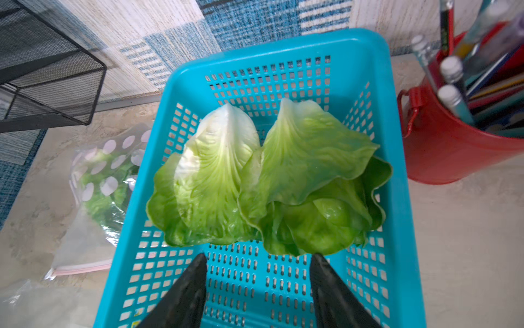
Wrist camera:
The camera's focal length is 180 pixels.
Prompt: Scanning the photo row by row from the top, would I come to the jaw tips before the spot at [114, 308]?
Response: Yes.

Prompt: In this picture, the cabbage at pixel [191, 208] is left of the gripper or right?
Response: Left, no doubt.

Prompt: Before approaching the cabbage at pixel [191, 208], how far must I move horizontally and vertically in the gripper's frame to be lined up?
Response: Move the gripper 0.073 meters left and 0.041 meters down.

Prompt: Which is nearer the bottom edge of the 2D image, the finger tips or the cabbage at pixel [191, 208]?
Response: The finger tips are closer to the bottom edge than the cabbage at pixel [191, 208].

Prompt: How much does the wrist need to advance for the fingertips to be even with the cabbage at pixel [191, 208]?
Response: Around 0.092 meters forward.

